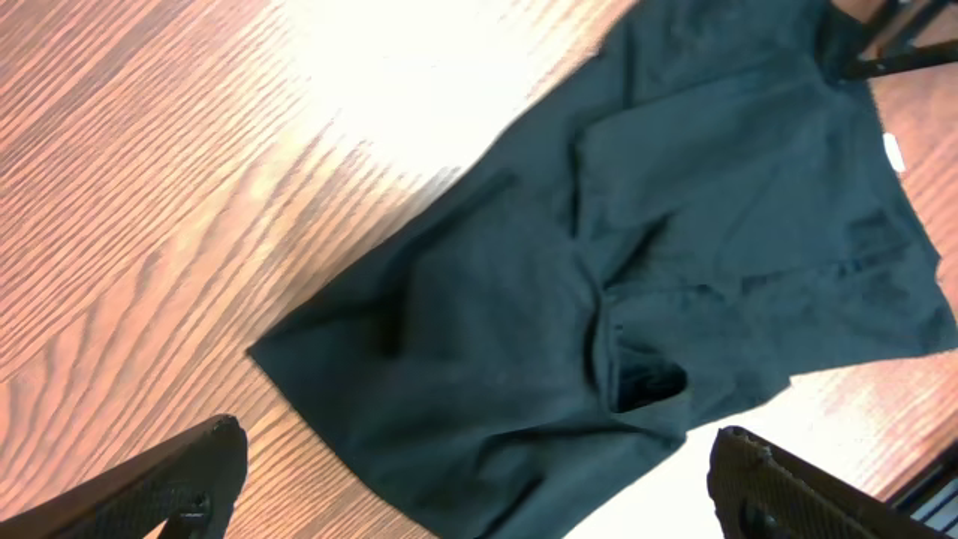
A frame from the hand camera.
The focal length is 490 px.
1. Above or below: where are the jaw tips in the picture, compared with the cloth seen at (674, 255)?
below
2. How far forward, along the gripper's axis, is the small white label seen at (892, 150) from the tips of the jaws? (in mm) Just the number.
259
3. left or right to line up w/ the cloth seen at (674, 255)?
right
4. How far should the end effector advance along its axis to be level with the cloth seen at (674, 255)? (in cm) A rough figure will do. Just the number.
22
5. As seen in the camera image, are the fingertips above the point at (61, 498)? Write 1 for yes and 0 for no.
1
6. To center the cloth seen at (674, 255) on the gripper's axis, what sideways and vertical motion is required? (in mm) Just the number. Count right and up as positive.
126, -58
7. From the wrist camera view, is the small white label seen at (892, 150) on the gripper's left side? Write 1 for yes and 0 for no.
0
